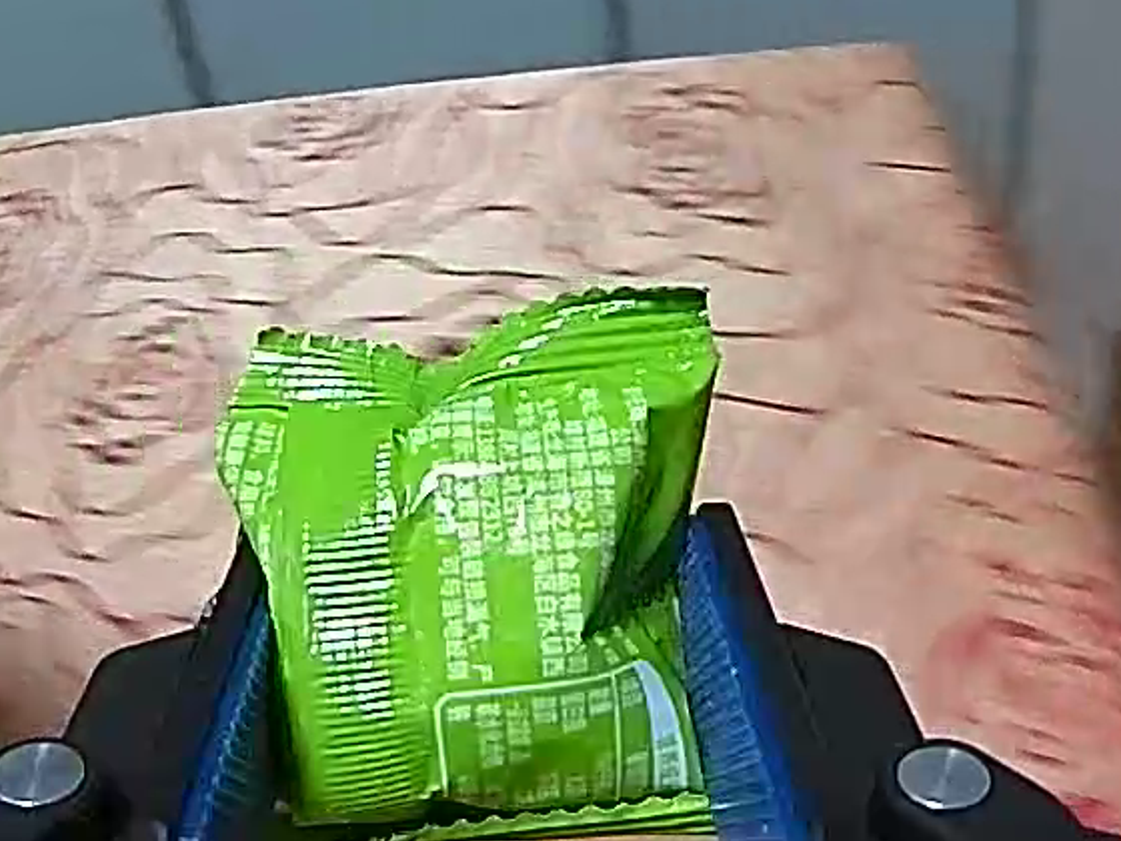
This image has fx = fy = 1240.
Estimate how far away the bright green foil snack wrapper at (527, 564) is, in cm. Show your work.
Actual size ~ 3.6 cm
Edge pixels: (262, 577), (678, 557)
Size in pixels = sqrt((678 - 262)**2 + (577 - 557)**2) = 416 px
Distance from the camera = focal length * actual size / size in pixels = 1240 * 3.6 / 416 = 10.7 cm
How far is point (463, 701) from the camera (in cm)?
9.7
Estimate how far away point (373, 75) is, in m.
1.042
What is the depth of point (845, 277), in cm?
35.0
